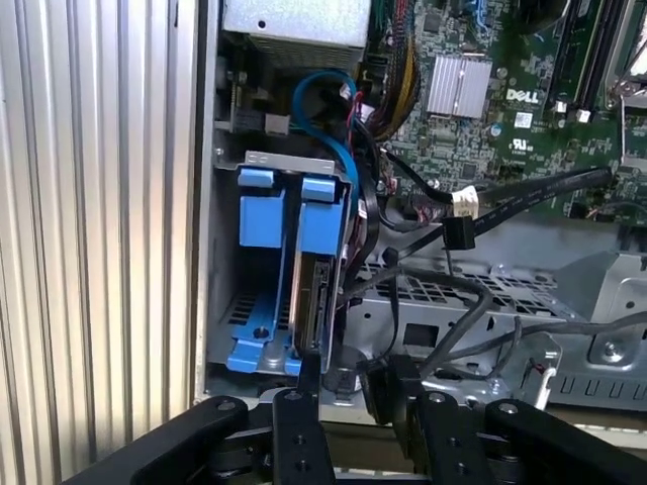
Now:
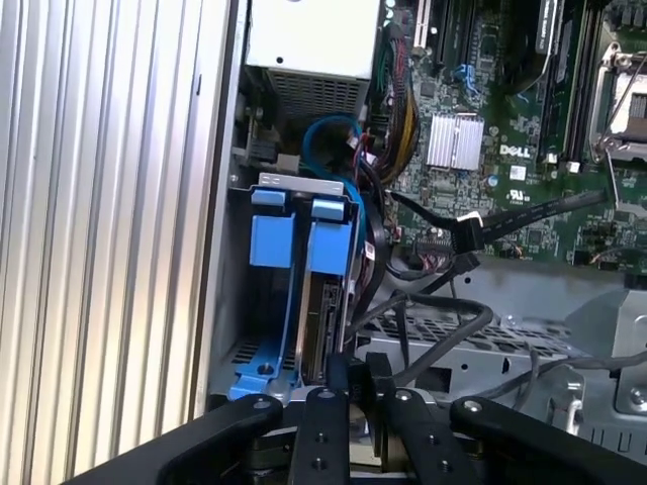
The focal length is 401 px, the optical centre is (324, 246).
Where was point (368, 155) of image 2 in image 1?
[363, 108]
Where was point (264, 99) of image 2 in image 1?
[247, 60]
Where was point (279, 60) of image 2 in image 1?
[261, 24]
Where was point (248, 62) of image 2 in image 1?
[226, 27]
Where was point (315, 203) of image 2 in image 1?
[305, 182]
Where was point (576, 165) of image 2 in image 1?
[587, 114]
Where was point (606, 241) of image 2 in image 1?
[605, 194]
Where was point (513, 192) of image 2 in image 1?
[516, 141]
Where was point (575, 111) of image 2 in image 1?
[594, 50]
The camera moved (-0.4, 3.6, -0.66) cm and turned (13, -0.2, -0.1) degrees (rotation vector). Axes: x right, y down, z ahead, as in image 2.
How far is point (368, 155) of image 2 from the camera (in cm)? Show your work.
Same point in image 1: (363, 108)
Lens distortion: small
Corrected for the turn = (363, 108) rotated by (-13, 0.2, 0.1) degrees = (363, 204)
Disparity in y = 204 - 155 = 49 px
Pixels from centre = 204 - 246 = -42 px
Depth = (focal length * move down - pixels from centre * move ahead) / disparity = (401 * 3.6 - (-42) * (-0.66)) / 49 = (1443.6 - 27.72) / 49 = 1415.88 / 49 = 28.9 cm
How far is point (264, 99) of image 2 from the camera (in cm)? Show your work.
Same point in image 1: (247, 60)
Lens distortion: small
Corrected for the turn = (247, 60) rotated by (-13, 0.2, 0.1) degrees = (254, 162)
Disparity in y = 162 - 99 = 63 px
Pixels from centre = 162 - 246 = -84 px
Depth = (focal length * move down - pixels from centre * move ahead) / disparity = (401 * 3.6 - (-84) * (-0.66)) / 63 = (1443.6 - 55.44) / 63 = 1388.16 / 63 = 22.0 cm
